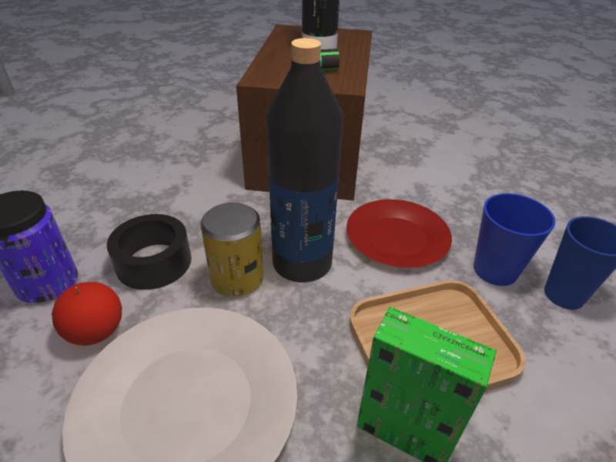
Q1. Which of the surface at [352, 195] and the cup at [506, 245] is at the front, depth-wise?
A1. The cup at [506, 245].

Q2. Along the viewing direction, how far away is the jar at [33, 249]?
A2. About 0.537 m.

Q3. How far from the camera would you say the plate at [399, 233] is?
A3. About 0.708 m.

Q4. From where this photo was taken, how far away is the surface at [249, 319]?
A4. About 0.556 m.

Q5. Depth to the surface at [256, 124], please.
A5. About 0.708 m.

